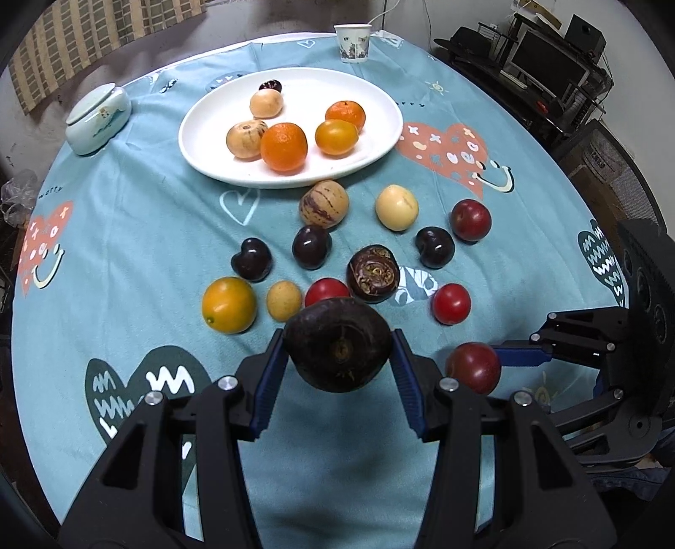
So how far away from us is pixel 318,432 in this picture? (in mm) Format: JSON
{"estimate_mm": 148}

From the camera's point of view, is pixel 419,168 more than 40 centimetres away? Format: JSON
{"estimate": false}

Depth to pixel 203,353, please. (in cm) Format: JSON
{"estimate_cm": 16}

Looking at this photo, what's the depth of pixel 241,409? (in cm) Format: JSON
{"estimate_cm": 7}

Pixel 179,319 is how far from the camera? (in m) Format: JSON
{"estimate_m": 0.17}

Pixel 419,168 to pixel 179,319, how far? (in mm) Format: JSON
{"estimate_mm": 273}

